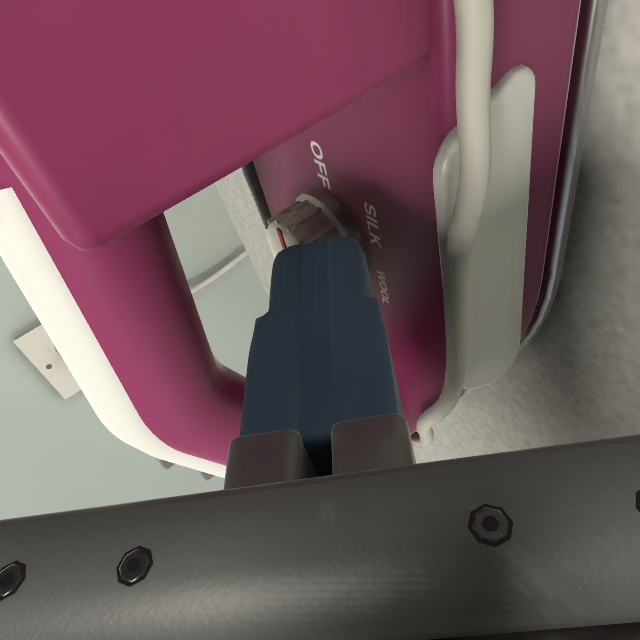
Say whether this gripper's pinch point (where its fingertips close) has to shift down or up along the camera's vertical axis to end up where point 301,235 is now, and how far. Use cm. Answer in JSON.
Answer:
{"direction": "up", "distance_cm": 2.1}

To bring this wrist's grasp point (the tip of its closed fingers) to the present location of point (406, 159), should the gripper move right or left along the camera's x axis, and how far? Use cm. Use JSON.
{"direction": "right", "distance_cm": 1.8}

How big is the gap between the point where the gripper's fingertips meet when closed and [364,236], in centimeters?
4.3

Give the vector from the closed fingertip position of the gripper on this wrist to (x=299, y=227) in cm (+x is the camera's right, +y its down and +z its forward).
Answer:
(-1.0, -2.4, 3.3)

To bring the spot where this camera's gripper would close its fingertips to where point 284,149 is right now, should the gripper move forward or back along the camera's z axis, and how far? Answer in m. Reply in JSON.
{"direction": "forward", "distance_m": 0.045}

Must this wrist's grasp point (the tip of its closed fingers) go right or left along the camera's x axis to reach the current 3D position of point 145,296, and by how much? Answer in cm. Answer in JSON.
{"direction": "left", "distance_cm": 4.6}

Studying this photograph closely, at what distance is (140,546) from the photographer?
67 mm

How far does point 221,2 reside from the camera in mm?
73

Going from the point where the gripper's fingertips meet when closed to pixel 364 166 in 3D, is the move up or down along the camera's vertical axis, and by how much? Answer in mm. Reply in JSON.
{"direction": "up", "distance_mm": 37}

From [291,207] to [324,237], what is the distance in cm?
1.9

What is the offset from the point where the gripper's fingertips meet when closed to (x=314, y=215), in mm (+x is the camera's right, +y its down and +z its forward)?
(-5, -28, 34)

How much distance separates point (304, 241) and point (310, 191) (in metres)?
0.021

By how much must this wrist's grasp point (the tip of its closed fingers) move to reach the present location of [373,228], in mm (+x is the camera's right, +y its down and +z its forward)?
(13, -23, 28)

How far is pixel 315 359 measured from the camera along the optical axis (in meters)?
0.093

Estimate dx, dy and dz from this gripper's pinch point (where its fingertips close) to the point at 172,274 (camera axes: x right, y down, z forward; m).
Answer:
(-0.041, -0.007, 0.003)

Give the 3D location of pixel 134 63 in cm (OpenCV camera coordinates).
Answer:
(-2.5, -3.4, 7.0)

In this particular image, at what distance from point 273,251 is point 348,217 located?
0.106 ft

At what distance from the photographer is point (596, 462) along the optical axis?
0.061 m

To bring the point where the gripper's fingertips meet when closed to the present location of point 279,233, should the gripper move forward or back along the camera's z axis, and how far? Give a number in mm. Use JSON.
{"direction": "forward", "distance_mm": 34}

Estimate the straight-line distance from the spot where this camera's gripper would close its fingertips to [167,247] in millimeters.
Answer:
43
